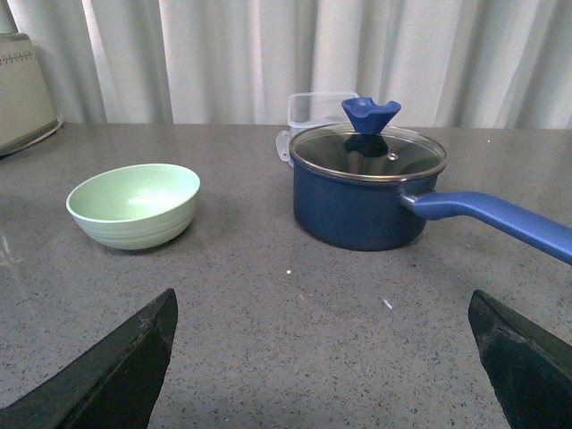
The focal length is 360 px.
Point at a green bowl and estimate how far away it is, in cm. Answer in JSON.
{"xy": [131, 207], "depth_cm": 43.2}
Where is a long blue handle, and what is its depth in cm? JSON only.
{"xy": [550, 237], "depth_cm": 23.5}
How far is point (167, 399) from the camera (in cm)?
23.9
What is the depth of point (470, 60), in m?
0.737
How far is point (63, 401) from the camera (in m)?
0.061
